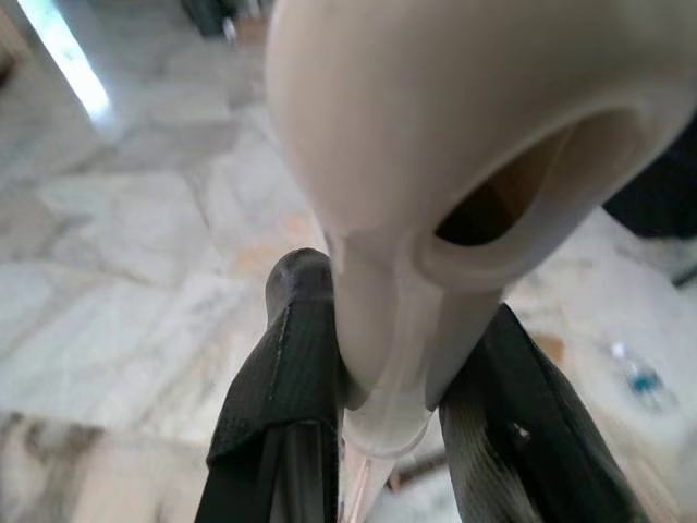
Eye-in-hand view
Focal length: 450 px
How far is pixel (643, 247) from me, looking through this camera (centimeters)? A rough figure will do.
99 cm

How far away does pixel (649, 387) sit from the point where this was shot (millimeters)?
806 mm

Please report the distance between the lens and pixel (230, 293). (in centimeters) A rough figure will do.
103 cm

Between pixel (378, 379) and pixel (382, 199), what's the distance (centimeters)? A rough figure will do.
3 cm

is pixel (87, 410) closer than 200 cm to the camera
yes

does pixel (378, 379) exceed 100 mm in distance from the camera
no

